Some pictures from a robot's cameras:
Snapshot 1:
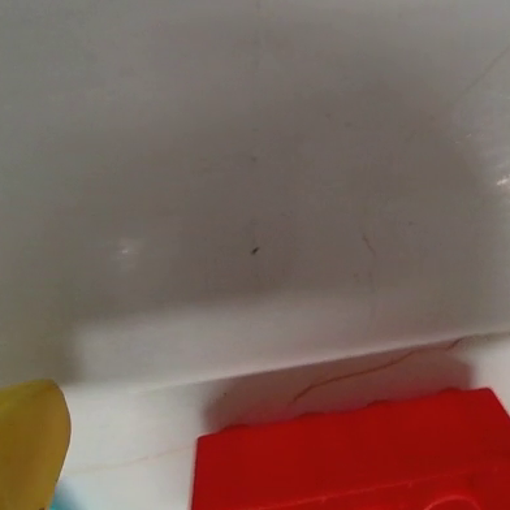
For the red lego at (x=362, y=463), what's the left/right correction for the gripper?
right 1.1 cm
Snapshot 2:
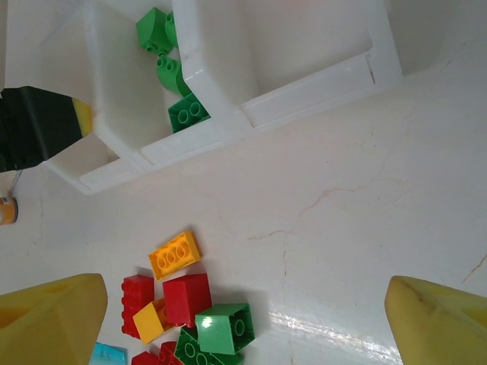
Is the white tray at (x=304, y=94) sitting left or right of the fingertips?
right
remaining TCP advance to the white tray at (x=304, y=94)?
~14.0 cm
